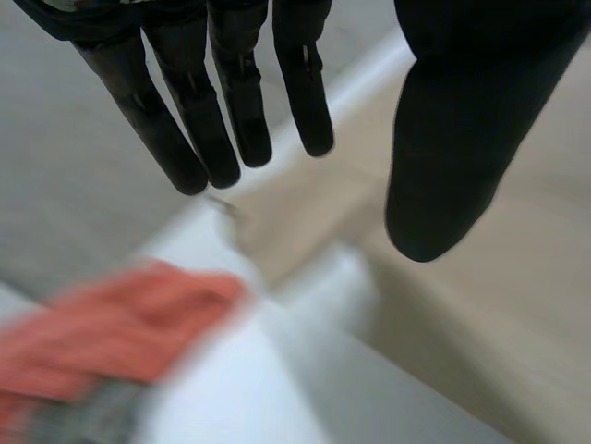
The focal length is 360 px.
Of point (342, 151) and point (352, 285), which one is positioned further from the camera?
point (342, 151)

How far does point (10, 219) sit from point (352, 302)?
591 mm

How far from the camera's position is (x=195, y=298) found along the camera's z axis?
1.238 feet

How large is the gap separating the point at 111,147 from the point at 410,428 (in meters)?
0.61

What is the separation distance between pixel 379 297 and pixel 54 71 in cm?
58.3

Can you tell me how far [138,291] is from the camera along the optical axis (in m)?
0.41

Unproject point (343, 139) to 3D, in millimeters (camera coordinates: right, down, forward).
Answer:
(69, -128, 539)

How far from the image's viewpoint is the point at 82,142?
0.60 m

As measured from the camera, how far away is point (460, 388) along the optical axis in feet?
0.74

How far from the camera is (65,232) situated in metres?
0.63

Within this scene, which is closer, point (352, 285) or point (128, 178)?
point (352, 285)

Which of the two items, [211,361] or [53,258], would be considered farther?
[53,258]

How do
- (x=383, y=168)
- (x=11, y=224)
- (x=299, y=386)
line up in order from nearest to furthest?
(x=299, y=386), (x=383, y=168), (x=11, y=224)

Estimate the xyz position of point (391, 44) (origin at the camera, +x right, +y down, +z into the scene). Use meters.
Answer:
(0.186, -0.351, 0.702)

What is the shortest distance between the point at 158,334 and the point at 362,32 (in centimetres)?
69.8

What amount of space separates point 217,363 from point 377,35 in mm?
728

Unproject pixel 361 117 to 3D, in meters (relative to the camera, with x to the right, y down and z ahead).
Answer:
(0.100, -0.166, 0.558)

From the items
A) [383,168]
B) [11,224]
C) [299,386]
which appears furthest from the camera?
[11,224]

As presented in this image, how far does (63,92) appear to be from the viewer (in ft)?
1.85

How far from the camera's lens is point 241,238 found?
47.9 centimetres

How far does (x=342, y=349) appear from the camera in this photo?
0.926 feet

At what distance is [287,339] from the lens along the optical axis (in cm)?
31.6

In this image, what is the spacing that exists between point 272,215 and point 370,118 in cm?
21.2
